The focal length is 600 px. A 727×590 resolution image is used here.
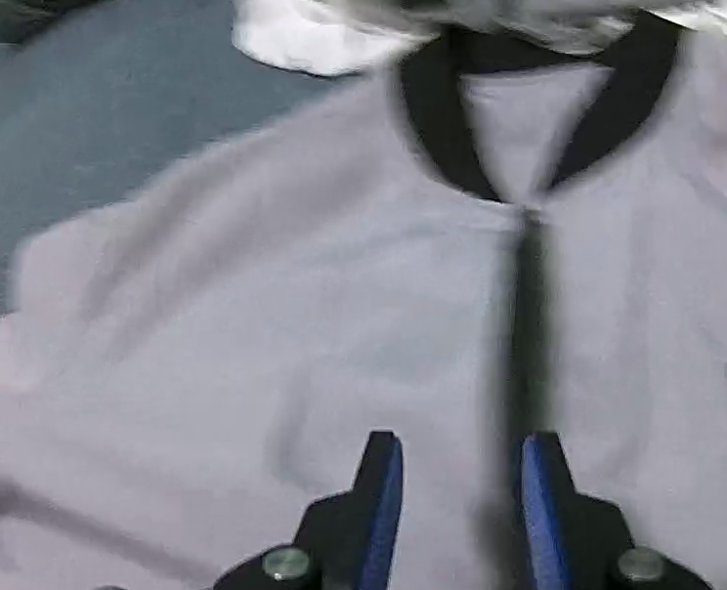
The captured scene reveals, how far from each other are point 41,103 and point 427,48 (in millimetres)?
520

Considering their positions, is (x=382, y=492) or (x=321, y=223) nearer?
(x=382, y=492)

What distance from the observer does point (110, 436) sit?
212 mm

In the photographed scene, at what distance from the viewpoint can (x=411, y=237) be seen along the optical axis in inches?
10.01

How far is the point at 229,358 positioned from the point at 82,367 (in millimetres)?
79

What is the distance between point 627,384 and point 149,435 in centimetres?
17.3

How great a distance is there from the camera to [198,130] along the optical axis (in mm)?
420

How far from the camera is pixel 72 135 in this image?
19.92 inches

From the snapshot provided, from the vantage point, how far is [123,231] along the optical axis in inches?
11.81

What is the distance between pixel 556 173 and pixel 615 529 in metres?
0.211

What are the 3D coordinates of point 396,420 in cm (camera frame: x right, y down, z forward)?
(1.0, 4.1, 19.4)

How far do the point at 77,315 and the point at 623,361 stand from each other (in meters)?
0.249

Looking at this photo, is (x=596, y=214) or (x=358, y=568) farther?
(x=596, y=214)

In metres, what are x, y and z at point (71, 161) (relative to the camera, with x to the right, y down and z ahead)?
(-0.255, -0.112, 0.466)

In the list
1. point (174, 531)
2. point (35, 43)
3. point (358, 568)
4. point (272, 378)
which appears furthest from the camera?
point (35, 43)

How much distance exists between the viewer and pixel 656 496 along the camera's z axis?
0.161 m

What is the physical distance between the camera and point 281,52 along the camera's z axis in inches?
17.89

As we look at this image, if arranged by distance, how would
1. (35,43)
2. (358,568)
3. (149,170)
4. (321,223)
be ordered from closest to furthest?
(358,568), (321,223), (149,170), (35,43)

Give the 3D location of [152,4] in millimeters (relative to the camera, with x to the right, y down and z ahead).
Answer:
(-287, -372, 684)

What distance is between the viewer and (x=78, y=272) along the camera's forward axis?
0.291 m

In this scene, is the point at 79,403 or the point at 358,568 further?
the point at 79,403

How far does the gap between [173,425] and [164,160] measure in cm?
25.2

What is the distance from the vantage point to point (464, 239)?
0.809ft
